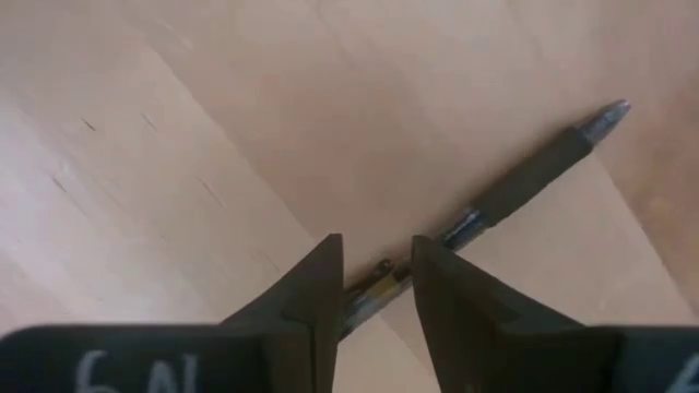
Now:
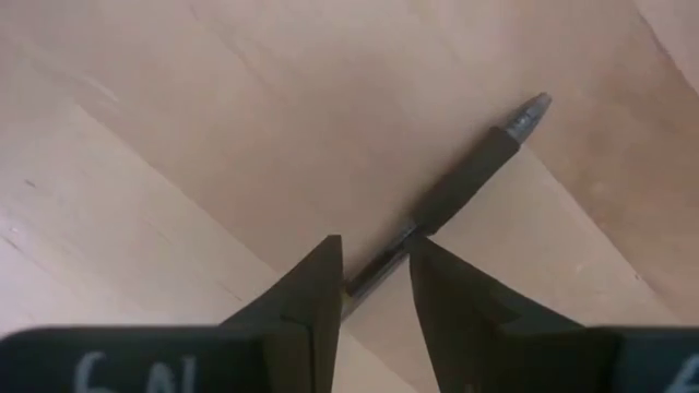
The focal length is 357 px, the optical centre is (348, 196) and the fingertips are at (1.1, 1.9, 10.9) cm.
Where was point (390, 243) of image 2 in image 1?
[452, 228]
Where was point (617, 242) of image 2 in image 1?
[667, 261]
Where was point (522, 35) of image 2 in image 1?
[611, 39]
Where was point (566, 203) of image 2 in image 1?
[622, 213]
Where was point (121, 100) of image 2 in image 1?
[197, 51]
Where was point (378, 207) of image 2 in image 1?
[441, 192]
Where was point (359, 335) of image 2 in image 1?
[395, 324]
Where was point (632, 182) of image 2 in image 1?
[690, 201]
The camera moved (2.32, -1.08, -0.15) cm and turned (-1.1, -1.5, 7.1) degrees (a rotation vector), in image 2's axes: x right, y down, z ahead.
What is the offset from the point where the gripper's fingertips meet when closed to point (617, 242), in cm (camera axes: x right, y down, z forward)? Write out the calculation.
Same point in image 1: (667, 261)
Lens distortion: small
Corrected for the turn = (667, 261) rotated by (1.1, 1.5, -7.1) degrees = (689, 214)
Parallax in x = 689 - 617 = 72 px
Pixels from centre = 689 - 348 = 341 px
Depth = (focal length * move right - pixels from centre * move ahead) / parallax = (357 * 2.32 - 341 * (-0.15)) / 72 = (828.24 - (-51.15)) / 72 = 879.39 / 72 = 12.2 cm
Right of the camera: about 9.4 cm
Down from the camera: about 1.6 cm
From the fingertips = (right, down, depth) - fingertips = (9.4, 1.6, 12.2) - (1.1, 1.9, 10.9) = (8.3, -0.3, 1.3) cm
Between the fingers? no
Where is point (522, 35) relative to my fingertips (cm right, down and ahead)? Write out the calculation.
Same point in image 1: (611, 39)
Lens distortion: small
Corrected for the turn = (611, 39) rotated by (1.1, 1.5, -7.1) degrees = (606, -5)
Parallax in x = 606 - 522 = 84 px
Pixels from centre = 606 - 348 = 258 px
Depth = (focal length * move right - pixels from centre * move ahead) / parallax = (357 * 2.32 - 258 * (-0.15)) / 84 = (828.24 - (-38.7)) / 84 = 866.94 / 84 = 10.3 cm
Right of the camera = (x - centre x) * depth / focal length = (522 - 348) * 10.3 / 357 = 5.0 cm
Down from the camera = (y - centre y) * depth / focal length = (35 - 196) * 10.3 / 357 = -4.6 cm
From the fingertips = (right, down, depth) - fingertips = (5.0, -4.6, 10.3) - (1.1, 1.9, 10.9) = (3.9, -6.5, -0.6) cm
Between the fingers? no
